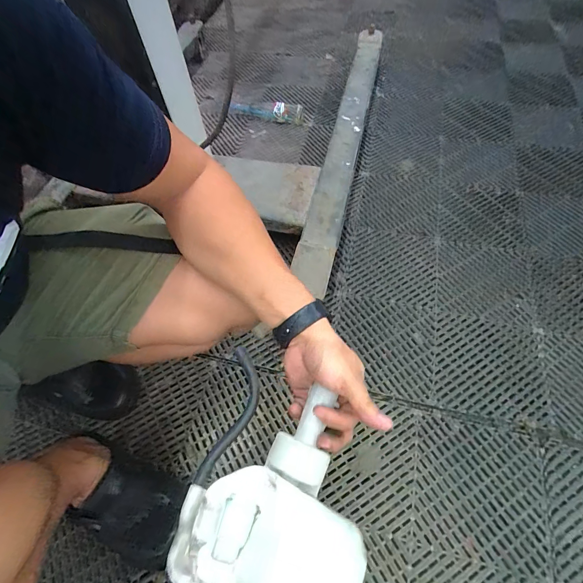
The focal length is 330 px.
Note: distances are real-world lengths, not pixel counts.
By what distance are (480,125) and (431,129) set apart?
158 millimetres

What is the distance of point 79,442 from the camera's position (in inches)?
21.29

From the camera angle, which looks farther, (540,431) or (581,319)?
(581,319)

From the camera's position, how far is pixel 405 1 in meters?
1.574

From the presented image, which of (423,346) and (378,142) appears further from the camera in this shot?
(378,142)

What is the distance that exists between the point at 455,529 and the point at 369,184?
0.786 metres

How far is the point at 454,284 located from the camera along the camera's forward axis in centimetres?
75.2

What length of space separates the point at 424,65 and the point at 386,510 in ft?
4.832

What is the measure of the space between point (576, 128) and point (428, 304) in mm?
882

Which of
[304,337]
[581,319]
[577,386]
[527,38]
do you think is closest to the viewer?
[304,337]

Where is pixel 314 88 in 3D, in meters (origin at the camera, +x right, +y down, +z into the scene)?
(0.083, -0.726, 1.194)

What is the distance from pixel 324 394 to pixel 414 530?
34.6 centimetres

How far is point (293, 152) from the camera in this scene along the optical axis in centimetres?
103.8

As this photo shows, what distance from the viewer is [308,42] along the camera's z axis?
1.410 m

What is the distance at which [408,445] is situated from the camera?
1.925 feet

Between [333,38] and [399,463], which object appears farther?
[333,38]

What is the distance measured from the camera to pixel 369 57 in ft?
3.622

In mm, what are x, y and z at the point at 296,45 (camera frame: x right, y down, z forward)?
(21, -1056, 1431)

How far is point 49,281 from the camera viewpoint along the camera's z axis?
16.48 inches

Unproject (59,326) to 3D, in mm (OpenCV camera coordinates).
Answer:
(-284, 43, 410)

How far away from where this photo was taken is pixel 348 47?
1298 mm

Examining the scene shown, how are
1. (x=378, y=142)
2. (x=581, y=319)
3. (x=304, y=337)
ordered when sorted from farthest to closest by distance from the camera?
(x=378, y=142), (x=581, y=319), (x=304, y=337)

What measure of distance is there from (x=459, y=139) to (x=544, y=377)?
2.418 ft
